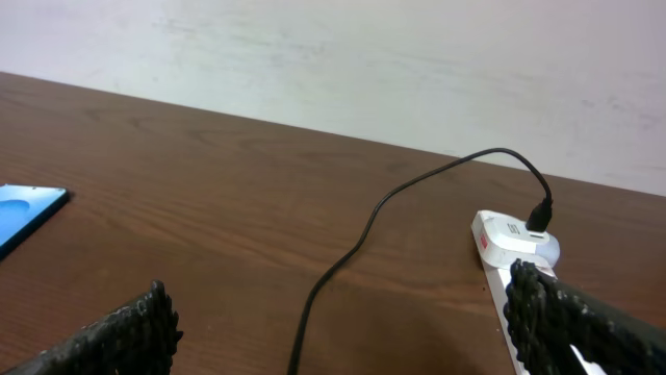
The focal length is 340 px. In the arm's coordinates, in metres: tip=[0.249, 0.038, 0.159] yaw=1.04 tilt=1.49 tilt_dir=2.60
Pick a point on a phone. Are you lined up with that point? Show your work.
Phone: at (31, 203)
Spot straight below the gripper: below the picture
Error right in the picture ≈ -0.299 m
Error up in the picture ≈ 0.230 m
Picture right, in the arm's axes = (cos(yaw), sin(yaw)) = (cos(1.04), sin(1.04)) = (0.506, 0.862)
Picture up, in the arm's axes = (-sin(yaw), cos(yaw)) = (-0.862, 0.506)
Move = error right × picture right + error up × picture up = -0.299 × (0.506, 0.862) + 0.230 × (-0.862, 0.506) = (-0.350, -0.141) m
New position = tip + move = (0.249, 0.038) + (-0.350, -0.141) = (-0.101, -0.103) m
Distance to move = √((-0.350)² + (-0.141)²) = 0.377 m
Lined up (within 0.02 m)? 0.377 ≥ 0.02, so no
